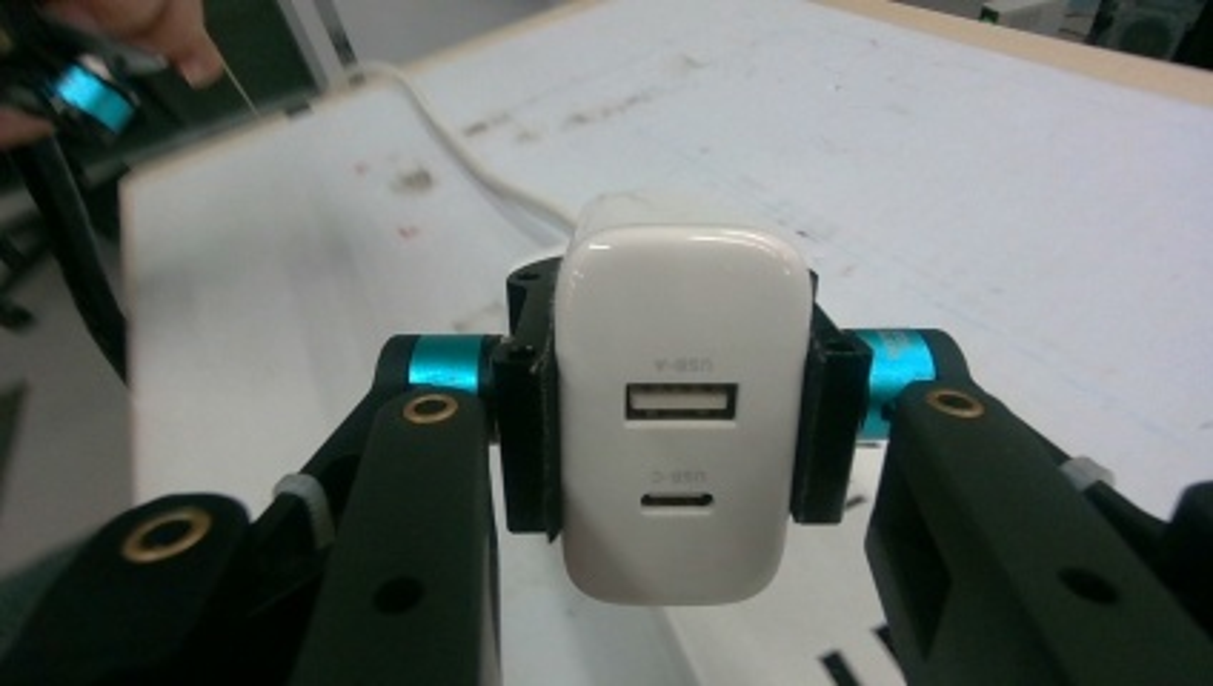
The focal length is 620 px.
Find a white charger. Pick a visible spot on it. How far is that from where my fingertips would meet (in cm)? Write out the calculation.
Where the fingertips would meet: pixel (654, 378), depth ≈ 11.2 cm
White charger: pixel (685, 287), depth ≈ 7.4 cm
Ahead = object depth − fingertip depth = 7.4 − 11.2 = -3.8 cm
Right of the fingertips ≈ 0.1 cm
Down from the fingertips ≈ -1.3 cm
Total distance = √(ahead² + right² + down²) = √((-3.8)² + 0.1² + (-1.3)²) = 4.0 cm
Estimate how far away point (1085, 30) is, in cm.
138.0
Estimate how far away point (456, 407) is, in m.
0.074
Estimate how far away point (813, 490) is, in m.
0.086
